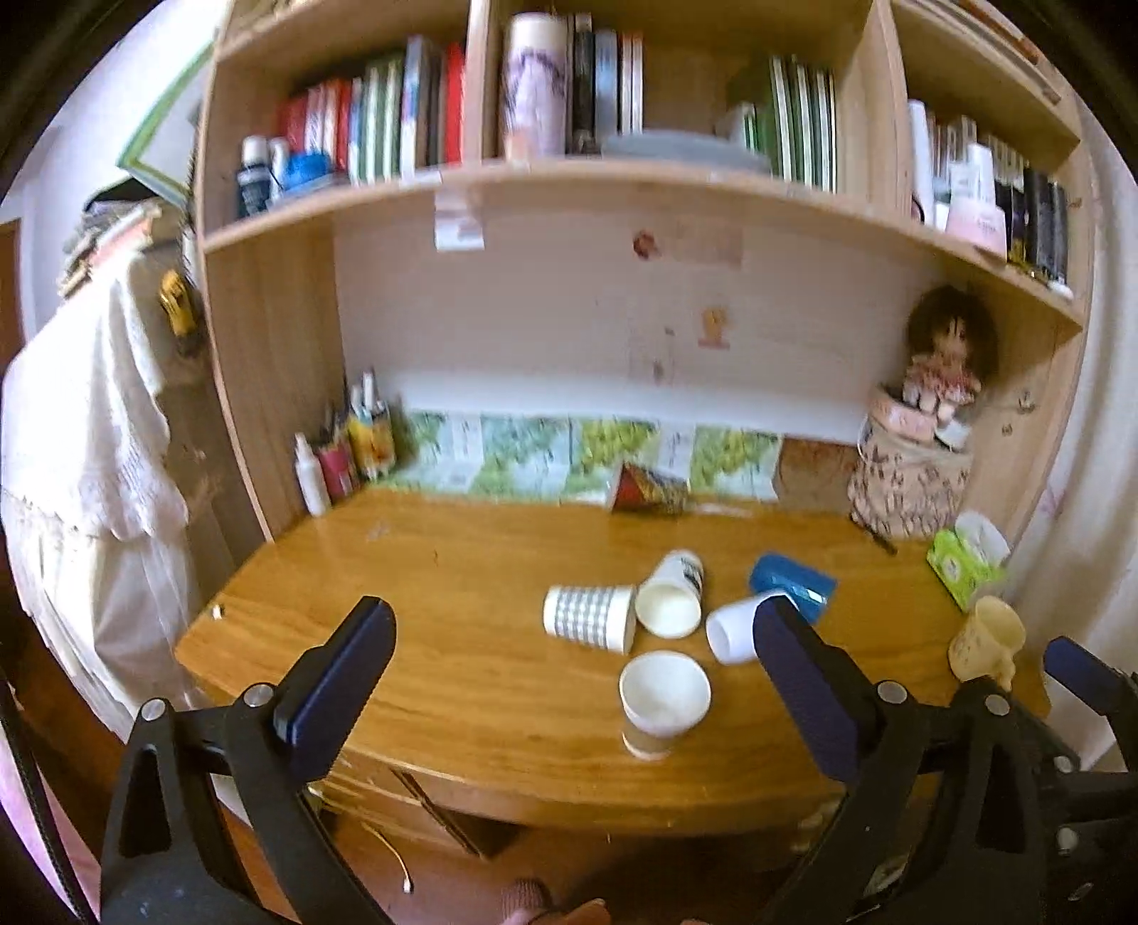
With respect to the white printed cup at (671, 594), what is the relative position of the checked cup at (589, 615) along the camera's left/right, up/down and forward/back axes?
left: 84mm, down: 12mm and back: 25mm
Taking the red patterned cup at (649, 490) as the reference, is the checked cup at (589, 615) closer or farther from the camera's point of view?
closer
